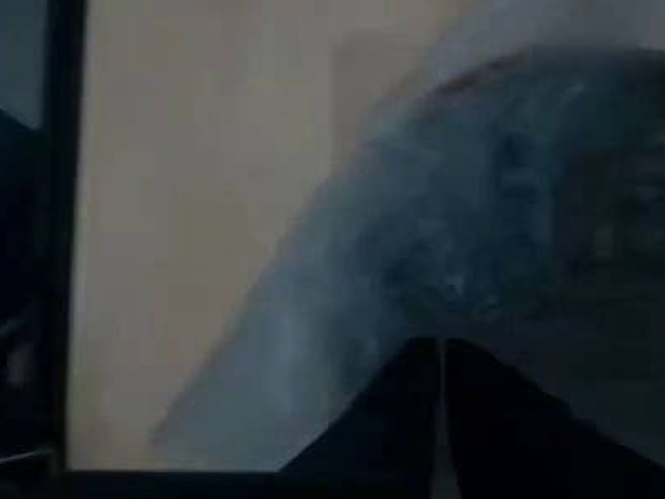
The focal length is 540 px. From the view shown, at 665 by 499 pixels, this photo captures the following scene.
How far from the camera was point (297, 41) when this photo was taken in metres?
0.260

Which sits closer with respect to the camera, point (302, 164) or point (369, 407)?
point (369, 407)

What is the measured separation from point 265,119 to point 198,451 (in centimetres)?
14.7

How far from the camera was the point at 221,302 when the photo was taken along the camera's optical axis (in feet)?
0.778

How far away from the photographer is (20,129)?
277mm

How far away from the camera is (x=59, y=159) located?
0.267 metres

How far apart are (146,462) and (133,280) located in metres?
0.077

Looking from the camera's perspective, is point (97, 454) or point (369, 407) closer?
point (369, 407)

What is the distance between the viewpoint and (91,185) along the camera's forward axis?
0.261 meters

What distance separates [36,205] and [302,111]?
0.130m

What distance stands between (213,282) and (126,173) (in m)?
0.068

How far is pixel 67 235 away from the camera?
0.256m

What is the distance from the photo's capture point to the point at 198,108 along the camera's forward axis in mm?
262

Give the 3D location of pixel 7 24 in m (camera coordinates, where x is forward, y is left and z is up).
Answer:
(0.297, 0.166, 0.115)

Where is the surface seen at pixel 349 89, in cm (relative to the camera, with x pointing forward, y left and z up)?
(24.9, -0.8, 7.2)

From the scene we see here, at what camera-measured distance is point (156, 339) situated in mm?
239

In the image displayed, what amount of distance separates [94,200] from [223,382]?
10.5 cm

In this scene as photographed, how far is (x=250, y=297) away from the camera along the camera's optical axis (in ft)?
0.770

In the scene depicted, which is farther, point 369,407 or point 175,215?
point 175,215

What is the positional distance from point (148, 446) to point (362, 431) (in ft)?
0.629

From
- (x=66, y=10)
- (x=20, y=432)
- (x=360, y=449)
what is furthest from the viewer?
(x=66, y=10)

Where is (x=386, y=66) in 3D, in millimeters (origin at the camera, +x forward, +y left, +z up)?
(248, -25, 83)

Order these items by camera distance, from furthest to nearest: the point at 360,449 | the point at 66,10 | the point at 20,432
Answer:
the point at 66,10, the point at 20,432, the point at 360,449
